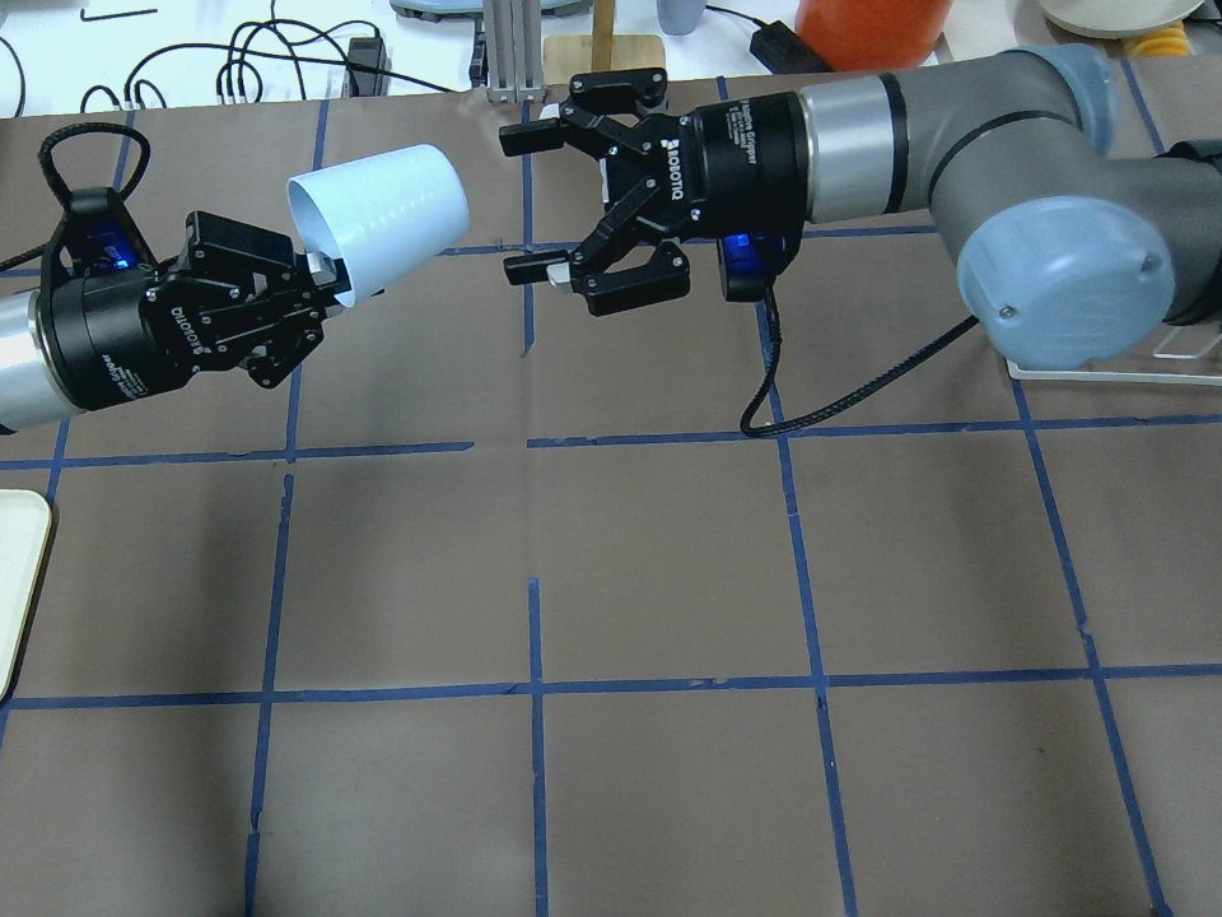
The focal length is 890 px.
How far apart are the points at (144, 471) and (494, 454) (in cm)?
35.4
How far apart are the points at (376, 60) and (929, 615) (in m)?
0.974
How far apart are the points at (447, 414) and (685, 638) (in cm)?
32.0
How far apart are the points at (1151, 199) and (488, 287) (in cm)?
65.5
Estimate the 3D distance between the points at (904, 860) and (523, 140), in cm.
62.7
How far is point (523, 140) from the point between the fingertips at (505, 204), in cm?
4.5
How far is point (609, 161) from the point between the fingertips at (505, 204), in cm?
6.6
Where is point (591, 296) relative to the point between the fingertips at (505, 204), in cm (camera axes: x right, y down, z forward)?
4.8, 6.2, -3.9
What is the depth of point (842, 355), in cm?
89.9
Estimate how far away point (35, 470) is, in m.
0.902
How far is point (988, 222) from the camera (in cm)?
40.4
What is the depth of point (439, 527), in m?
0.855
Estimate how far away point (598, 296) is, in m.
0.498
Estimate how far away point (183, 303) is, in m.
0.500
